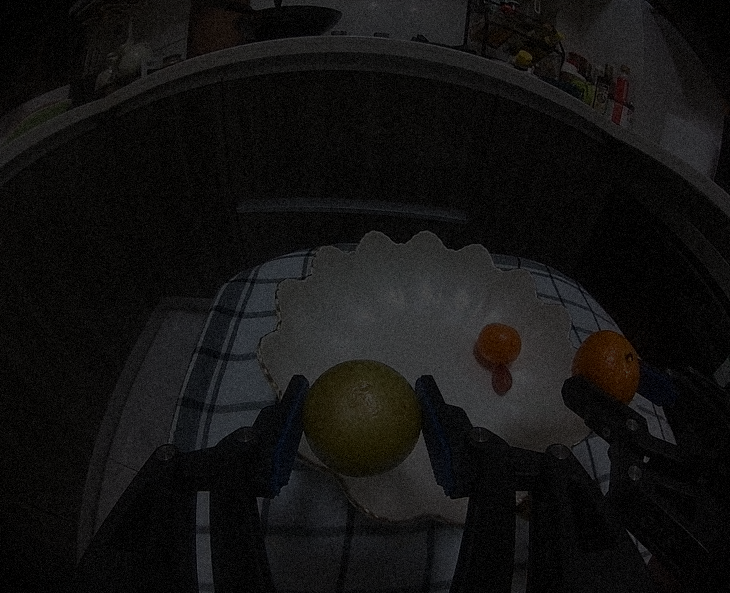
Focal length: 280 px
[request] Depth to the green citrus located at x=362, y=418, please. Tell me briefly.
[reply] Maybe 0.087 m.
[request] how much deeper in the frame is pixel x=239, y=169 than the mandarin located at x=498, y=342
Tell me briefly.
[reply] It's 0.322 m deeper.
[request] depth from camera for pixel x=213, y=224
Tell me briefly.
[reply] That's 0.656 m.
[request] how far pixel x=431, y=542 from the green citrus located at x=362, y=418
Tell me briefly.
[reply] Roughly 0.156 m.
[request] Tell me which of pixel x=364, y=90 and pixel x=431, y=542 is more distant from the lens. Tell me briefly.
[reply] Probably pixel x=364, y=90.
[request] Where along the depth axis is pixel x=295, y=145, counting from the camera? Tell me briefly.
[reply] The camera is 0.528 m from pixel x=295, y=145.
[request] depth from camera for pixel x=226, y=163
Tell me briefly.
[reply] It's roughly 0.540 m from the lens.
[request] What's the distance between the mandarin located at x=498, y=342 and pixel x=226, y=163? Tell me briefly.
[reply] That's roughly 0.657 m.
